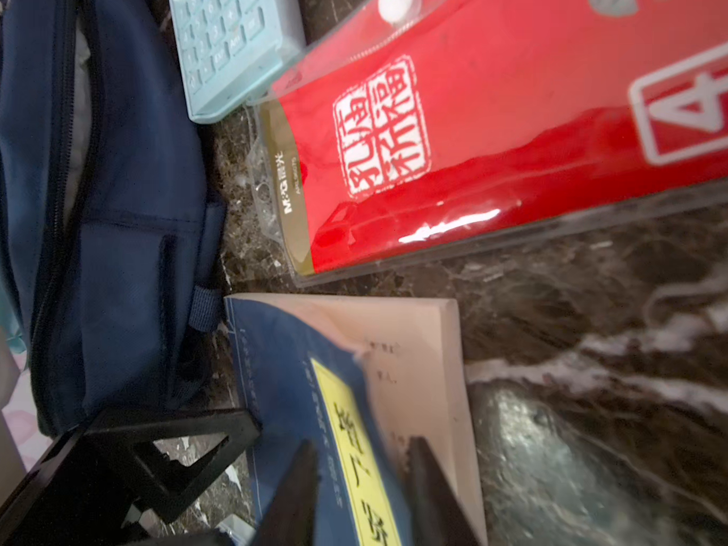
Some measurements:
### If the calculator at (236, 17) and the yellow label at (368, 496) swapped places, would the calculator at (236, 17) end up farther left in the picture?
no

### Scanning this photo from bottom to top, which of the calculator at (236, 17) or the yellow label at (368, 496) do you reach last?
the calculator

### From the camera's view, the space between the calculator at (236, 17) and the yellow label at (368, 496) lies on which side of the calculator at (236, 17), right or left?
right

